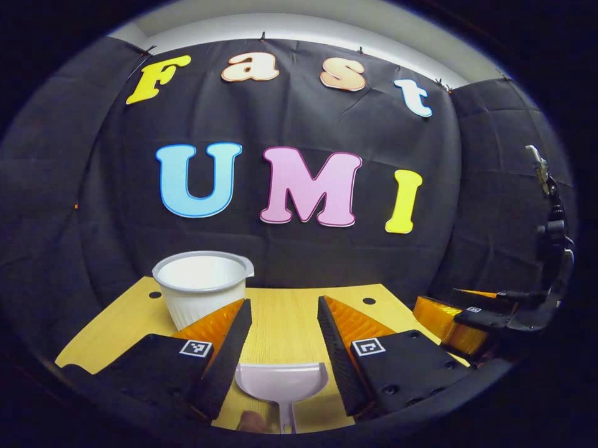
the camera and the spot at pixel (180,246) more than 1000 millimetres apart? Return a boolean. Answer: false
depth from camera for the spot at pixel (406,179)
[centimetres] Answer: The depth is 52.4 centimetres.
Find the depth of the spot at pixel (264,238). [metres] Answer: It's about 0.514 metres away.
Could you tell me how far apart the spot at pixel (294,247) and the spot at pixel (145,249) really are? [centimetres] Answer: It's about 44.9 centimetres.
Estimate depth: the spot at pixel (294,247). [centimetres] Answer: Approximately 52.7 centimetres.
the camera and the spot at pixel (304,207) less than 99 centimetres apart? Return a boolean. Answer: true
